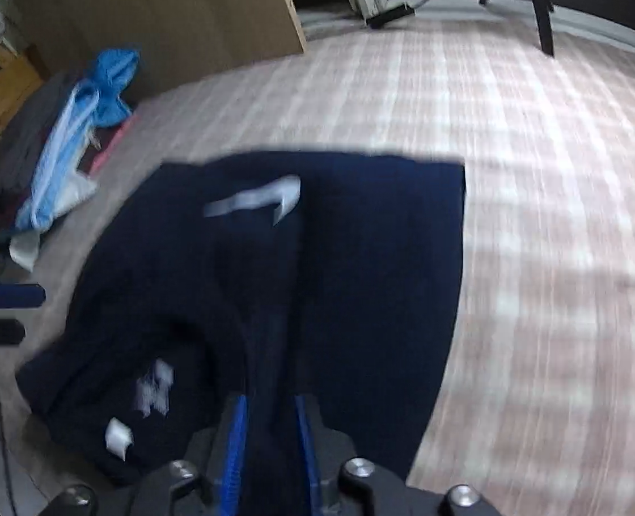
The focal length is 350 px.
### Depth to the point at [479, 268], please.
About 17.8 cm.

### What's the distance to the checked rug at [552, 172] from the camera position?
About 19.7 cm.

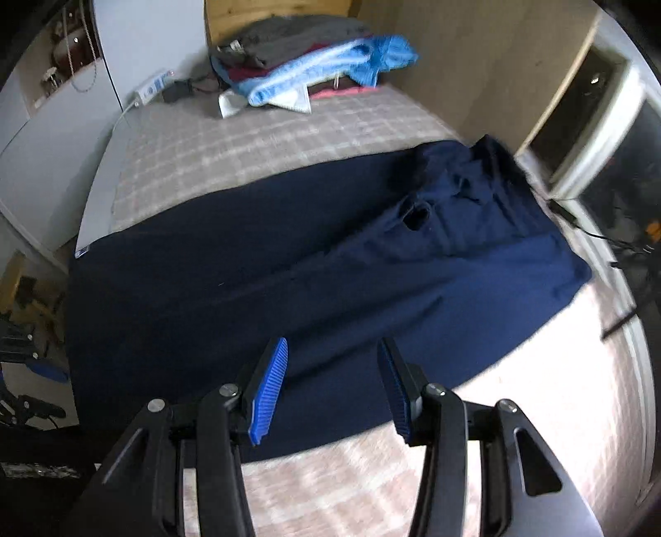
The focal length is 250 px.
### Depth to the bed at [247, 140], please.
About 31.7 cm.

### What's the distance to the navy garment at [288, 268] from the camera position?
About 21.7 cm.

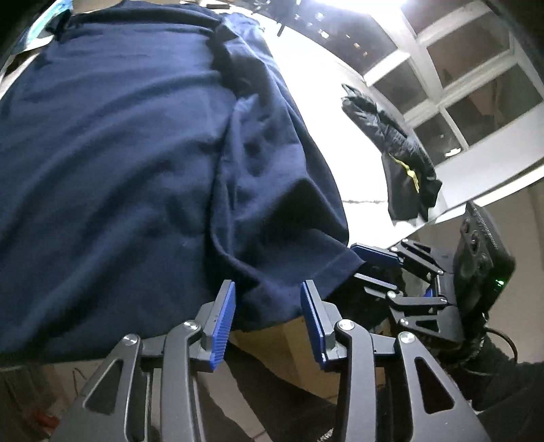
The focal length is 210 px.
### Depth to the white tabletop at [326, 112], please.
About 31.9 cm.

### What's the distance to the point at [262, 244] from the camera position?
About 15.0 cm.

